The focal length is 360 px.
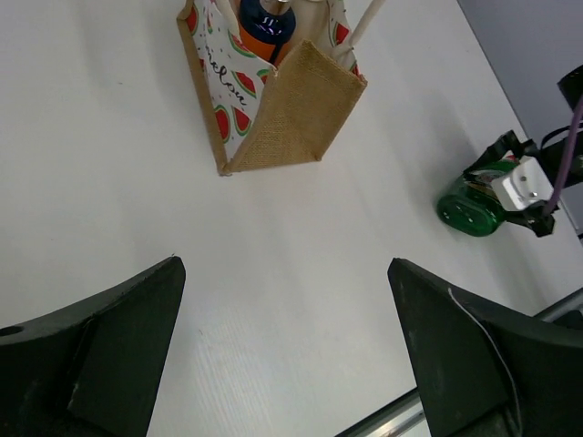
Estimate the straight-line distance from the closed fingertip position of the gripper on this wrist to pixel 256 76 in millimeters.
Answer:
207

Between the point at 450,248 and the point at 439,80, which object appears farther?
the point at 439,80

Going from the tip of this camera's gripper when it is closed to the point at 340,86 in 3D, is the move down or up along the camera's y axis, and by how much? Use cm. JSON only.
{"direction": "up", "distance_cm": 14.4}

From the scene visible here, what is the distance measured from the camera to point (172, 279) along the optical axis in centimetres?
13.5

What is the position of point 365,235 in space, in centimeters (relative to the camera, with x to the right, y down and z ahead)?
(9.2, 1.7, 45.1)

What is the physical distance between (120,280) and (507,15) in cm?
89.3

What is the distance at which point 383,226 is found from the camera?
0.467 m

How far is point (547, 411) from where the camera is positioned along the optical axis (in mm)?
62

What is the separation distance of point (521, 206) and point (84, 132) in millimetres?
471

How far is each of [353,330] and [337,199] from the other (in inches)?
6.26

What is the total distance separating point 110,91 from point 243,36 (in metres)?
0.164

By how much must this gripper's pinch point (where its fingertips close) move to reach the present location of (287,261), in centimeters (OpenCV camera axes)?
(-0.4, 2.5, 24.7)

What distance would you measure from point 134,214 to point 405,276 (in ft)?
0.963

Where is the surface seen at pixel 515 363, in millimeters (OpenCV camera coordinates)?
(43, 28, 68)

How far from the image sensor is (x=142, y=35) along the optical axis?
1.361 ft

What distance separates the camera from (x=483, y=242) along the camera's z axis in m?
0.534

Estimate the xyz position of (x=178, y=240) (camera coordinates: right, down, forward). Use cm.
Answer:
(-11.5, 1.9, 35.6)

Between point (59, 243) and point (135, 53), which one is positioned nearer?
point (59, 243)

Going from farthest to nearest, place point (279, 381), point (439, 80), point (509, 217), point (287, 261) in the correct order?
point (439, 80)
point (509, 217)
point (287, 261)
point (279, 381)

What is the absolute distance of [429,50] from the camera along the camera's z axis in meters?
0.642

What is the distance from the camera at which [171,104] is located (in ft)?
1.314

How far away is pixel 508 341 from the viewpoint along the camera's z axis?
70 millimetres

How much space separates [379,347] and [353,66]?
30.2 cm

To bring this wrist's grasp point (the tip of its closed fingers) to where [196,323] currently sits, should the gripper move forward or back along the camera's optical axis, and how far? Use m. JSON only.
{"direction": "forward", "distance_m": 0.189}

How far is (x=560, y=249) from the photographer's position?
606 millimetres

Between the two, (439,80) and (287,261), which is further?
(439,80)

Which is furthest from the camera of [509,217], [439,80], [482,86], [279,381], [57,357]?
[482,86]
